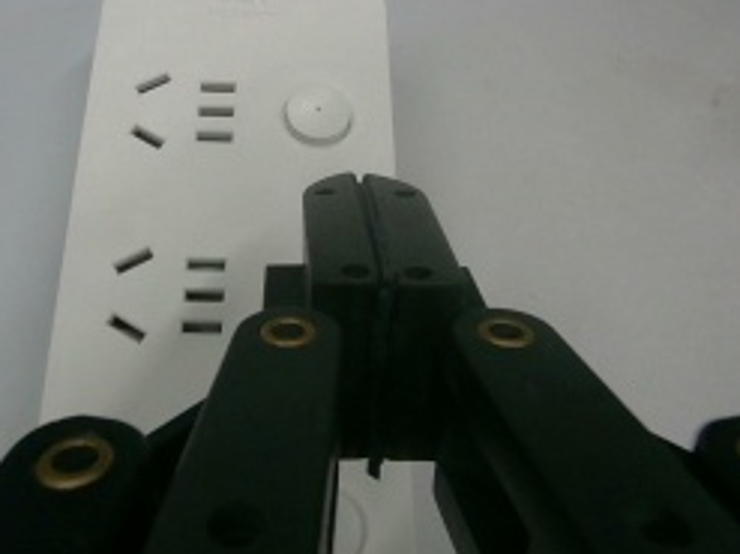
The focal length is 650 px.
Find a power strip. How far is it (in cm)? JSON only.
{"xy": [238, 112], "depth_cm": 14.3}
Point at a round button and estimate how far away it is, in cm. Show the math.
Location: (316, 109)
Edge pixels: (286, 113), (352, 113)
Apparent span = 352 - 286 = 66 px
Real span ≈ 1.4 cm
Distance from the camera = focal length * real span / apparent span = 650 * 1.4 / 66 = 13.8 cm
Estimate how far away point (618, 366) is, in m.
0.159
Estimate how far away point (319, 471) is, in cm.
5.6
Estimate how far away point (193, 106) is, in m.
0.143
